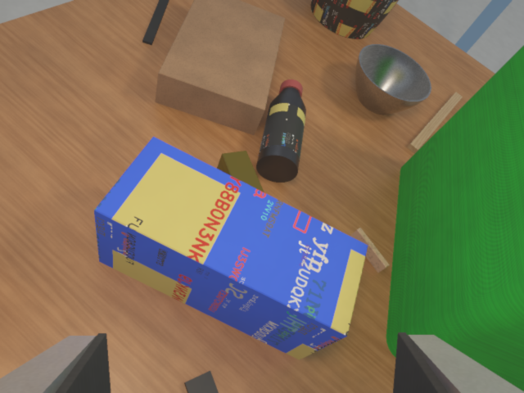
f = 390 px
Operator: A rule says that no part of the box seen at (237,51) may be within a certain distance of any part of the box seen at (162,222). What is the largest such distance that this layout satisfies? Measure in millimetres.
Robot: 126
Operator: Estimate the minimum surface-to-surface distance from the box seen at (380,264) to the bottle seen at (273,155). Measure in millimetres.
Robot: 90
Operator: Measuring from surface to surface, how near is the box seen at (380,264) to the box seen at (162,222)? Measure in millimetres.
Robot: 68
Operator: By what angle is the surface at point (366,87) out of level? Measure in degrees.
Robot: 70
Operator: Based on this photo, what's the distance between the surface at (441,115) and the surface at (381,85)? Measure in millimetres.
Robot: 106
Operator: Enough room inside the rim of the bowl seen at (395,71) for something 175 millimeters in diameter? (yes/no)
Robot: no
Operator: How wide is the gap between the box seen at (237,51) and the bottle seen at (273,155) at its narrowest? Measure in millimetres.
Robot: 8
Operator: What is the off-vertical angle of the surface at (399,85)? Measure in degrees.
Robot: 30
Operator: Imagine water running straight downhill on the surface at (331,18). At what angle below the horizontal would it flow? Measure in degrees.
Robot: 79
